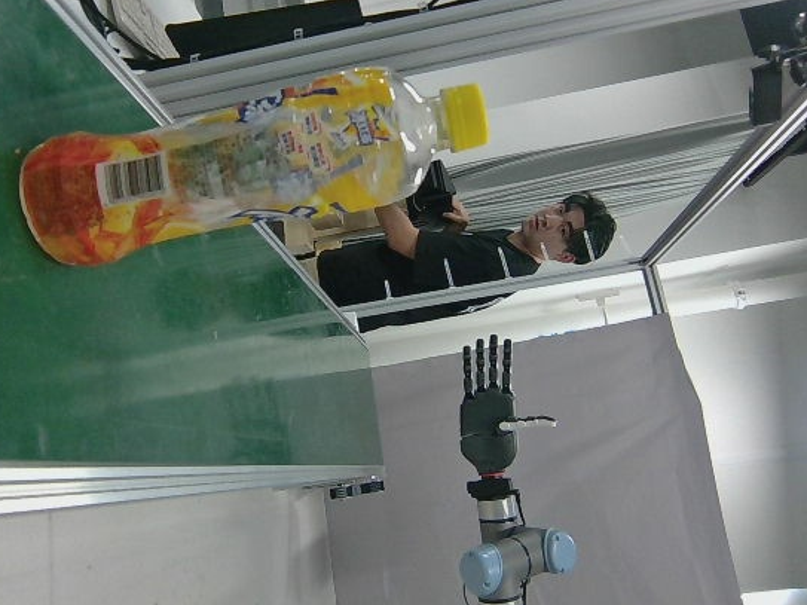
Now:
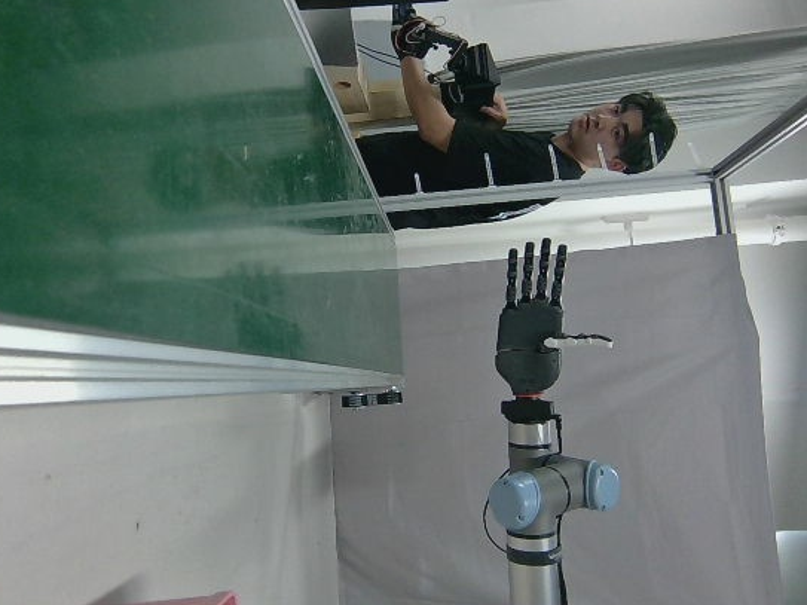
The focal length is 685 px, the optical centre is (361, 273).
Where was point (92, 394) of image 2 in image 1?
[138, 496]
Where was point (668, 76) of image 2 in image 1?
[617, 167]
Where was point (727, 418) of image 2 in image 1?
[682, 480]
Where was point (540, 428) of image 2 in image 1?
[504, 504]
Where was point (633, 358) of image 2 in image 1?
[592, 432]
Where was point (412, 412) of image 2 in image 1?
[397, 499]
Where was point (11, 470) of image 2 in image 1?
[65, 561]
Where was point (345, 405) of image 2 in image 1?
[333, 496]
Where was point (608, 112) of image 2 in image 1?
[554, 212]
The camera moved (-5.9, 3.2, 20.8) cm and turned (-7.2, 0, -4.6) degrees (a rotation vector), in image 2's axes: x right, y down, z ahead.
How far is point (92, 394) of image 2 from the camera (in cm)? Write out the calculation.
In image 1: (138, 496)
Lens distortion: small
With the camera's turn undone = (138, 496) rotated by (7.2, 0, 4.6) degrees = (131, 386)
Shift in x = 131 - 92 = 39 px
Pixels from centre = 131 - 361 = -230 px
Depth = (focal length * move right - pixels from centre * move ahead) / shift = (685 * (-5.9) - (-230) * 20.8) / 39 = (-4041.5 - (-4784)) / 39 = 742.5 / 39 = 19.0 cm
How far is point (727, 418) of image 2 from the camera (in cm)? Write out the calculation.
In image 1: (682, 480)
Lens distortion: small
With the camera's turn undone = (682, 480) rotated by (7.2, 0, 4.6) degrees = (658, 413)
Shift in x = 658 - 727 = -69 px
Pixels from centre = 658 - 361 = 297 px
Depth = (focal length * move right - pixels from centre * move ahead) / shift = (685 * (-5.9) - 297 * 20.8) / (-69) = (-4041.5 - 6177.6) / (-69) = -10219.1 / (-69) = 148.1 cm
